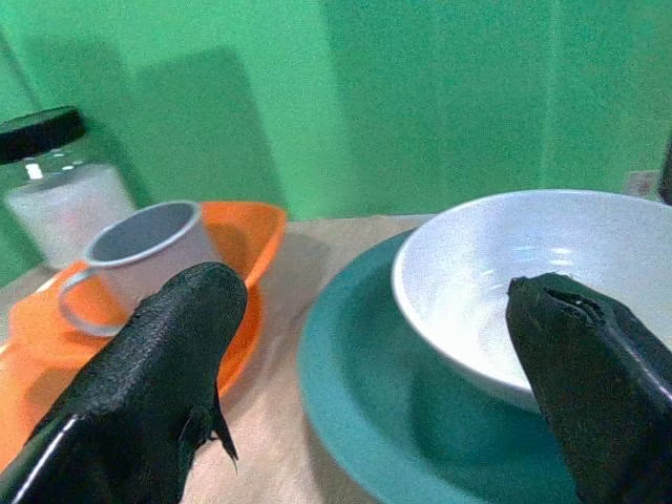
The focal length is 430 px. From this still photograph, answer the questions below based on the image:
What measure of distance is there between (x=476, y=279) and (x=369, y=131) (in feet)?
0.562

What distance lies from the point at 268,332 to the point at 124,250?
0.369ft

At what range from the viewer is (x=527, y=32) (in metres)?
0.292

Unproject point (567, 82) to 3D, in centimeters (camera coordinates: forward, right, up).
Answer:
(30.2, 16.2, 12.1)

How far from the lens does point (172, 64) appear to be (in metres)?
0.375

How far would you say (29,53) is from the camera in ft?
1.338

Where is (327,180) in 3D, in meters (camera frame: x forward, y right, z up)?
(0.397, -0.011, 0.067)

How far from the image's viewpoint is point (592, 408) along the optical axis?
0.228 ft

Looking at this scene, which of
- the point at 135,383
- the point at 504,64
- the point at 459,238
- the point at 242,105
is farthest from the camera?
the point at 242,105

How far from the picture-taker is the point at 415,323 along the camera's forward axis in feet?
0.586

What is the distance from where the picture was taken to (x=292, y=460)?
21.3 centimetres

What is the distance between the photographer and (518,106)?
0.319 m

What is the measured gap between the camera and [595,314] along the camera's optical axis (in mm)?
72

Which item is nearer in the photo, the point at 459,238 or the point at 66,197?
the point at 459,238

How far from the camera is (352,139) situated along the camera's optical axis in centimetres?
36.8

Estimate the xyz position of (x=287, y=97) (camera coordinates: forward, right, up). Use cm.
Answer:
(36.4, -4.5, 13.3)

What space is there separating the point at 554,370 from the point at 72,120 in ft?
1.444

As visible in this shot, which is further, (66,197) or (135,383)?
(66,197)

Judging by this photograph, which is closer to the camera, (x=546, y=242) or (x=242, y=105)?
(x=546, y=242)

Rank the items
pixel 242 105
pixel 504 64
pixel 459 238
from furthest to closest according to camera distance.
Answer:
pixel 242 105 > pixel 504 64 > pixel 459 238

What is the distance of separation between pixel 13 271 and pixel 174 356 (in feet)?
1.571

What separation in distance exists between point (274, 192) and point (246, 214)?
88mm

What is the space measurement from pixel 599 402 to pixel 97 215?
1.455ft
